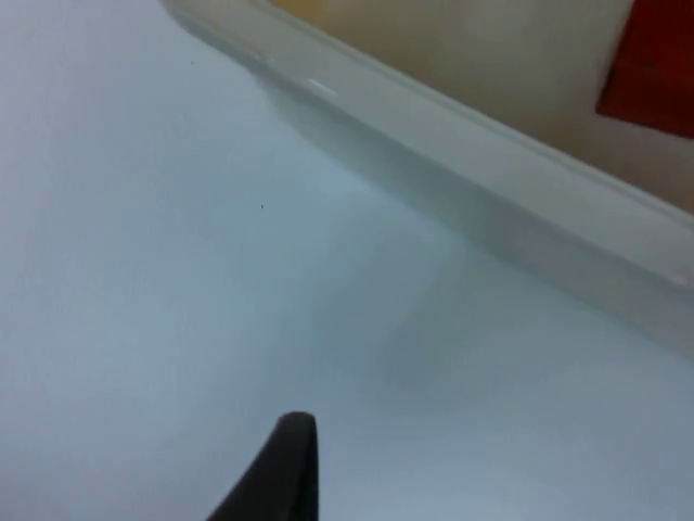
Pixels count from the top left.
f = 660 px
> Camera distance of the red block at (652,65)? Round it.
~0.28 m
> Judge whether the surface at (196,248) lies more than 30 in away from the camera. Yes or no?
no
